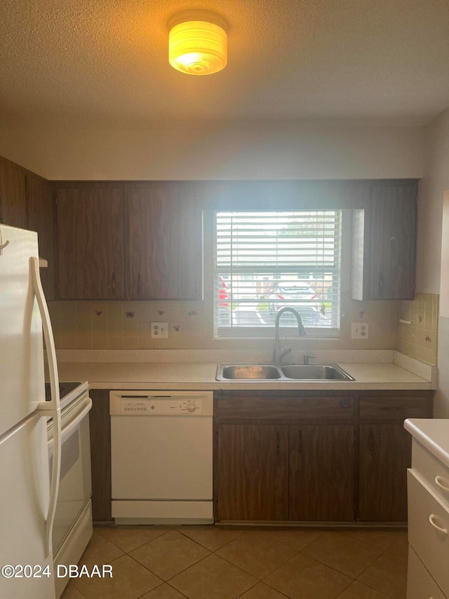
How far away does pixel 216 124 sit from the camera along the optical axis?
9.02 feet

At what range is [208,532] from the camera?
8.28 ft

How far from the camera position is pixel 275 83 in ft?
6.97

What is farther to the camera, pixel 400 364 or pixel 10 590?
pixel 400 364

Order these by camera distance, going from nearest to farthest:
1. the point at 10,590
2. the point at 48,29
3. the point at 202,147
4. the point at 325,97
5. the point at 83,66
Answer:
the point at 10,590 → the point at 48,29 → the point at 83,66 → the point at 325,97 → the point at 202,147

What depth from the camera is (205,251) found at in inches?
122

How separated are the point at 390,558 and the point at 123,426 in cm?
169

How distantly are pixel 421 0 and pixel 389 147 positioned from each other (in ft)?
4.41

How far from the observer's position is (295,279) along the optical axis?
3.14 metres

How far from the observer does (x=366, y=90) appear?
7.25ft

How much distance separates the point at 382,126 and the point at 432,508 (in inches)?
90.4

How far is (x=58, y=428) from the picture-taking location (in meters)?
1.47

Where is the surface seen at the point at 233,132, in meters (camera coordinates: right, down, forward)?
(0.06, -1.13, 2.79)

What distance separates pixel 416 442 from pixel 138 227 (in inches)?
80.8

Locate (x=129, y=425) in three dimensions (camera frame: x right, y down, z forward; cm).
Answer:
(-58, 77, 253)

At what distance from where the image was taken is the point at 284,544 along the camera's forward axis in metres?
2.42

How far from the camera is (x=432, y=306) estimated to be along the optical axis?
2.57m

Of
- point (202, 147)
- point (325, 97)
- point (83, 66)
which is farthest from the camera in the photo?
point (202, 147)

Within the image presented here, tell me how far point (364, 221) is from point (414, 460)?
5.33 feet

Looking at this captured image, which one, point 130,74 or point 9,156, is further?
point 9,156

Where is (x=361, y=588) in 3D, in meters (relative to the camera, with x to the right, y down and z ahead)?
(0.69, 1.45, 2.08)

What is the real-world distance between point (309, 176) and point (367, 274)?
0.77m
